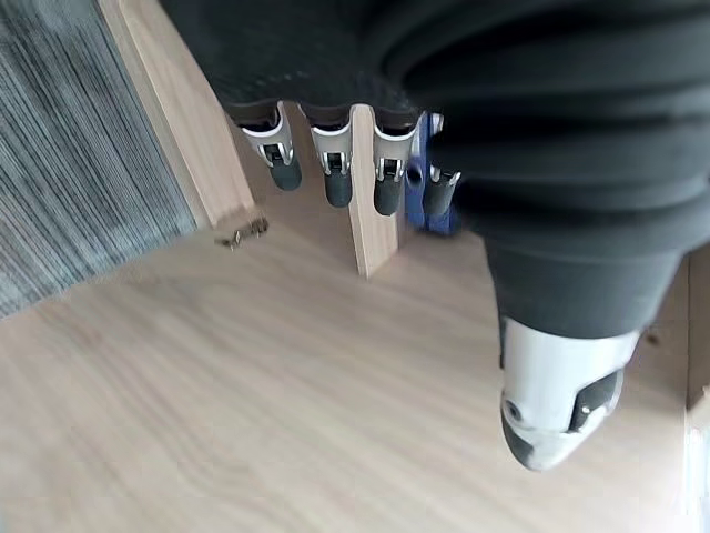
**Question:** Could you estimate how far the spot at pixel (152, 123) is from the camera?
**Answer:** About 59.6 cm

**Question:** Compare the spot at pixel (159, 185) with the spot at pixel (51, 81): which one is closer to the camera?
**Answer:** The spot at pixel (51, 81)

**Question:** What is the distance between the camera and the spot at pixel (156, 87)?
**Answer:** About 54.9 cm

